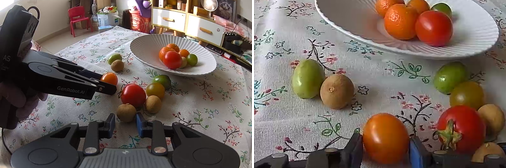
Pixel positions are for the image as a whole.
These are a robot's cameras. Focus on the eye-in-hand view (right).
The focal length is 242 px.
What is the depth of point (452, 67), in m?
0.209
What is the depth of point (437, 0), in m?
0.317
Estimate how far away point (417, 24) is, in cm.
23.0
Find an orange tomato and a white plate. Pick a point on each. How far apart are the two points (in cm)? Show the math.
Orange tomato: at (385, 137), depth ≈ 14.6 cm
White plate: at (341, 6), depth ≈ 26.0 cm
Gap in the image plane ≈ 13.1 cm
Depth gap = 26.0 - 14.6 = 11.4 cm
Straight-line distance = sqrt(gap in the image plane^2 + depth gap^2) = sqrt(13.1^2 + 11.4^2) = 17.4 cm
